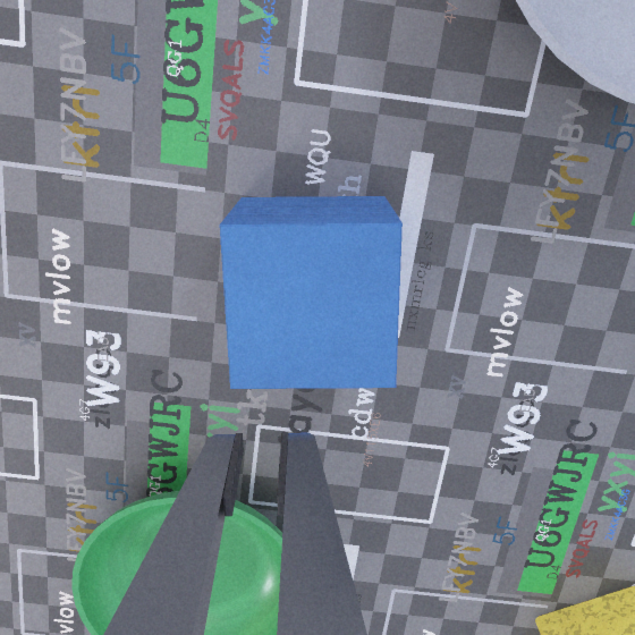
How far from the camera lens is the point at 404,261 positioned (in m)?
0.25

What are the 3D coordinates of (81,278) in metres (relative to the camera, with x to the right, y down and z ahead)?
(-0.100, -0.017, 0.255)

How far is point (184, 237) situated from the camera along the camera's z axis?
249 millimetres

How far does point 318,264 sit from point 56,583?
0.24 meters

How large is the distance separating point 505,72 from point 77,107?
0.16 meters

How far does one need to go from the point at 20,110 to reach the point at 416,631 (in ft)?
1.02

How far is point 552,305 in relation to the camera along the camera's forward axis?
0.26m

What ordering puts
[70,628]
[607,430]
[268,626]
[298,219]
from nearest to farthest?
[298,219], [607,430], [268,626], [70,628]

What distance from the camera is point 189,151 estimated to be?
23.7 centimetres

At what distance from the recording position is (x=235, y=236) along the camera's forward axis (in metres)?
0.19

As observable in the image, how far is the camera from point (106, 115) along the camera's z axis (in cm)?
23.3

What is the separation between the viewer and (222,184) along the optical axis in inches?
9.50

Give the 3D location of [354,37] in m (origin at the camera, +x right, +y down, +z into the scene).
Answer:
(0.014, -0.104, 0.223)

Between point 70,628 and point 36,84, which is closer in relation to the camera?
point 36,84

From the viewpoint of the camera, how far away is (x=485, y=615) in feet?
1.04

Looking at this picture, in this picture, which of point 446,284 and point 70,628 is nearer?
point 446,284

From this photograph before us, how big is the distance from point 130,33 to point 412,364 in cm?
17.4
